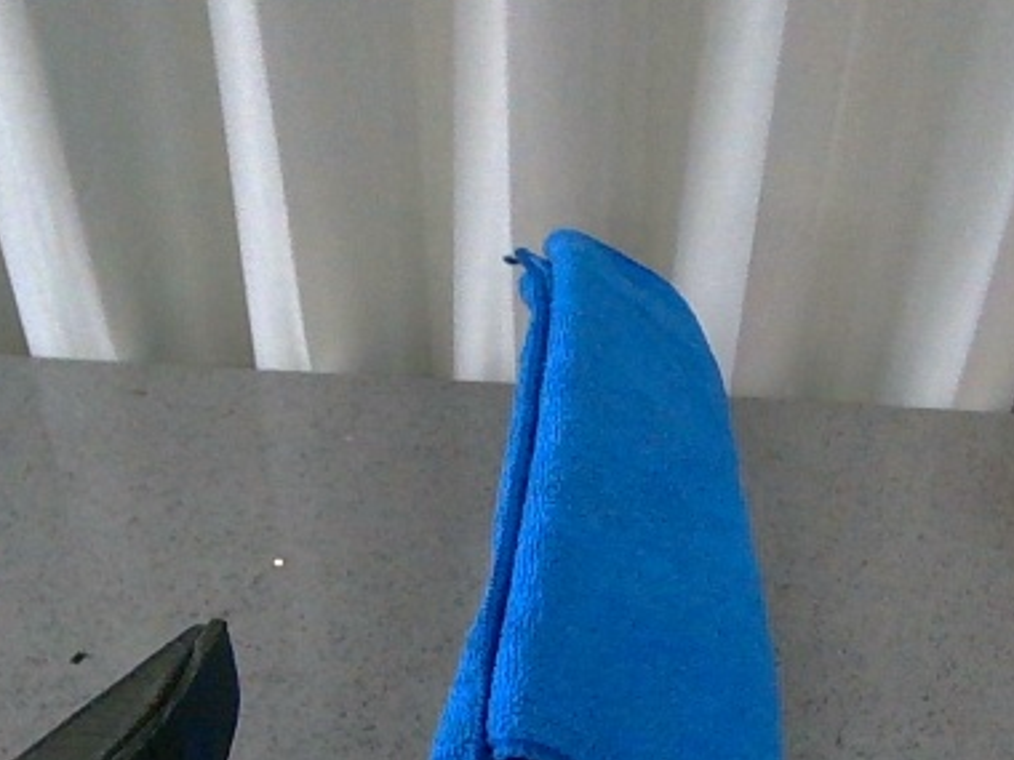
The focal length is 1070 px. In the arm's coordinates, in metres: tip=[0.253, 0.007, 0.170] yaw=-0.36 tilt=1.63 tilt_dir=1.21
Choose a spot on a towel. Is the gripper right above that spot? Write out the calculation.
Towel: at (628, 590)
Spot straight below the gripper: below the image
Offset right in the image ~ 0.016 m
Offset up in the image ~ 0.191 m
Image right, in the arm's axes = (cos(yaw), sin(yaw)) = (cos(-0.36), sin(-0.36)) = (0.936, -0.352)
Image up, in the arm's axes = (-sin(yaw), cos(yaw)) = (0.352, 0.936)
Move = offset right * image right + offset up * image up = 0.016 * (0.936, -0.352) + 0.191 * (0.352, 0.936) = (0.082, 0.173) m
Target = tip + move = (0.253, 0.007) + (0.082, 0.173) = (0.335, 0.180) m
Length of the move = sqrt(0.082**2 + 0.173**2) = 0.191 m
Lined up (within 0.02 m)? 0.191 >= 0.02, so no
